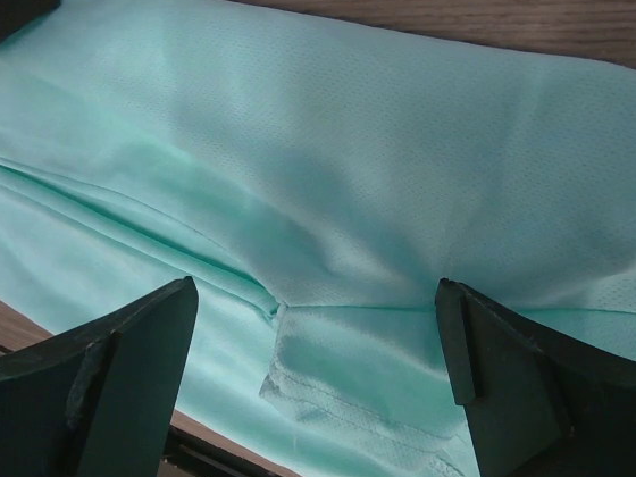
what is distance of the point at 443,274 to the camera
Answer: I'd say 14.9 cm.
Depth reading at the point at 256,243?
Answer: It's 17.3 cm away.
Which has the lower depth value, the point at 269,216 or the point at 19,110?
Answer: That would be the point at 269,216.
